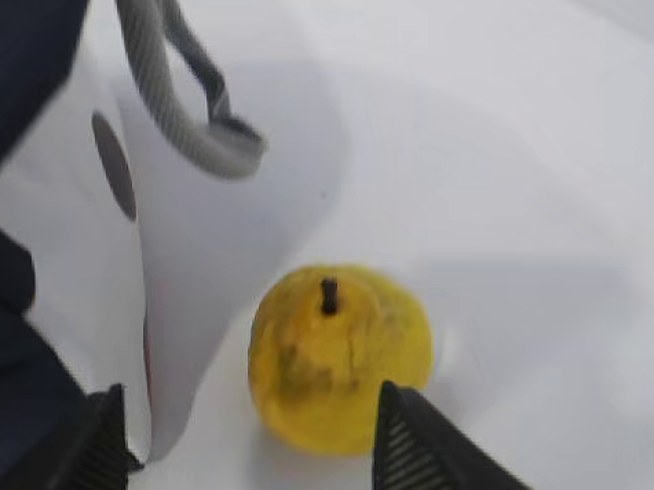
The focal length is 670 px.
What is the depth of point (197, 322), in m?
0.31
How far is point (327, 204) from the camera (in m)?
0.35
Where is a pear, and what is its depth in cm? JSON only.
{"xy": [338, 355], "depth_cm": 21.2}
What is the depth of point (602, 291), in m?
0.33
